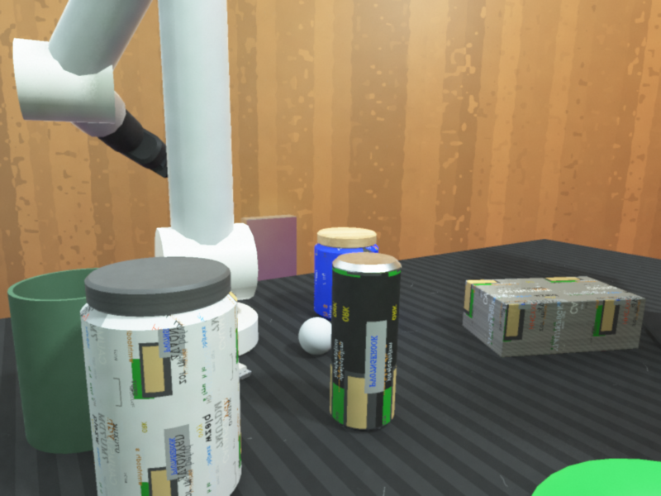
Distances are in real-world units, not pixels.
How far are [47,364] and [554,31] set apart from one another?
9.191 feet

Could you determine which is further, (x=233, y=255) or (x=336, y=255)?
(x=336, y=255)

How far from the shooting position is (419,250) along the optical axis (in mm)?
2651

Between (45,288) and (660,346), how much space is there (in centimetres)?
62.4

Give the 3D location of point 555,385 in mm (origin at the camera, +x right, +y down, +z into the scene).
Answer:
(214, 131, 446)

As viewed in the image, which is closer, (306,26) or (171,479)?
(171,479)

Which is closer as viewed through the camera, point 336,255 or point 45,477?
point 45,477

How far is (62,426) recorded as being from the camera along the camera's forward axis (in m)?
0.331

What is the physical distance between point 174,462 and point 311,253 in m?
2.364

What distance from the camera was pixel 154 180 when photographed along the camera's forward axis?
98.13 inches

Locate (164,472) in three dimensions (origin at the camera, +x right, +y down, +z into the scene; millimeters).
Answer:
(-91, 123, 257)

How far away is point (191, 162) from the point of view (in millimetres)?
457

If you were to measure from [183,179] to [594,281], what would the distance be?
1.654 feet

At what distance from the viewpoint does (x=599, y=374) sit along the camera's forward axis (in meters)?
0.471

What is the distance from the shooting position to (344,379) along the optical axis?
36.0cm

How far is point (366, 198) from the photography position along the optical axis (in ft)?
8.446

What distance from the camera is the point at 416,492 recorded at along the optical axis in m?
0.303
